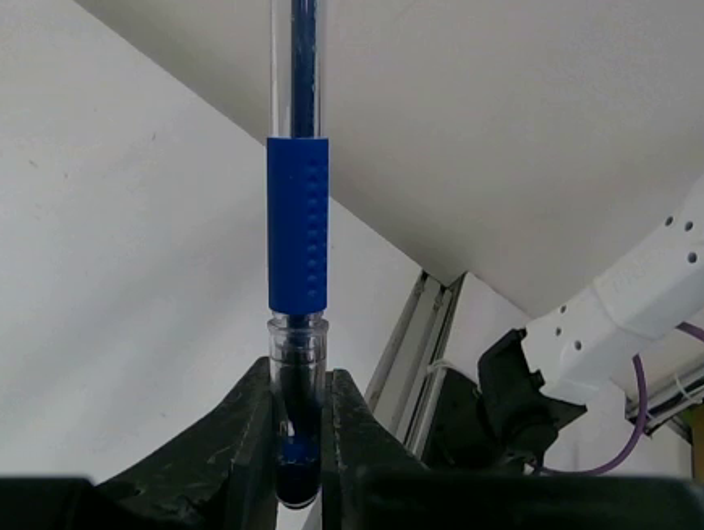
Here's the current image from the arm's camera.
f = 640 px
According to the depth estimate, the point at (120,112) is 68.3 centimeters from the camera.
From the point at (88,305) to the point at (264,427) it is 43.4 centimeters.
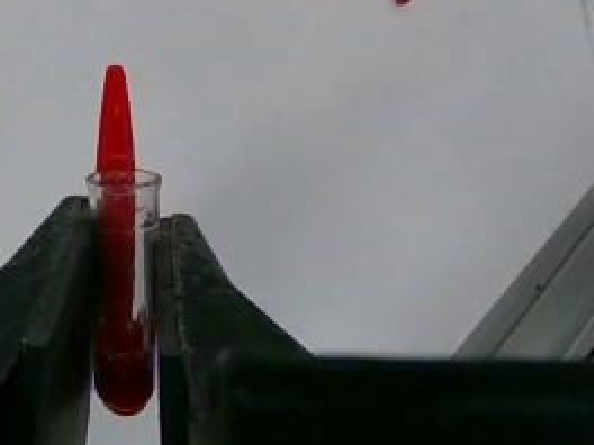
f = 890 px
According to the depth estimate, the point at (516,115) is 51.8 centimeters from the camera.
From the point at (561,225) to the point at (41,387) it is 45.9 centimeters.
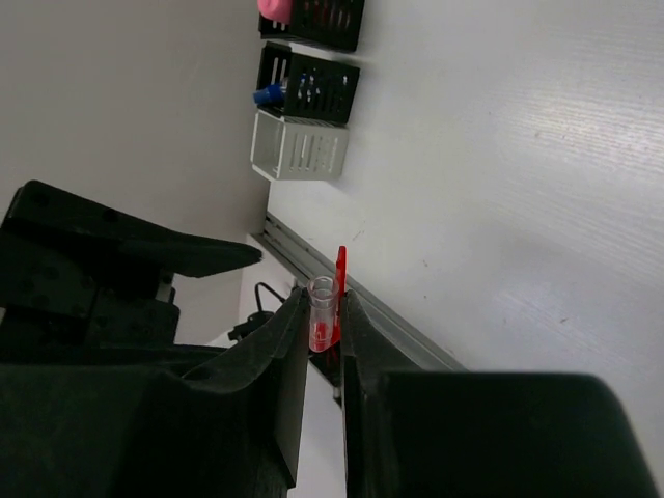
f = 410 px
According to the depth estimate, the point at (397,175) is 50.9 centimeters from the camera.
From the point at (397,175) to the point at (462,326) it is 19.6 centimeters.
